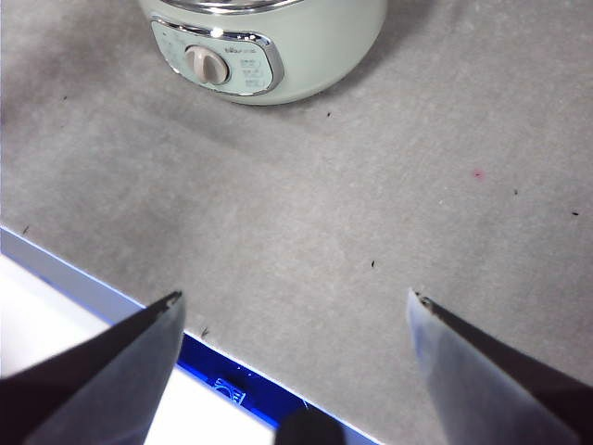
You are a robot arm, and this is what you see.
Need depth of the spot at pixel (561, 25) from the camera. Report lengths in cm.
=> About 44.2 centimeters from the camera.
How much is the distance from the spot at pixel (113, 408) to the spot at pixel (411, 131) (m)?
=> Best guess: 0.386 meters.
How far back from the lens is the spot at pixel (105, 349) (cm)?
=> Approximately 8.9 centimeters.
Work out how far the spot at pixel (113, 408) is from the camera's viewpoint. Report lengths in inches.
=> I'd say 3.4 inches.
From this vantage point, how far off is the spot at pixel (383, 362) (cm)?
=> That's 35.0 centimeters.
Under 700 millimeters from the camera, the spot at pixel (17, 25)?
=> yes
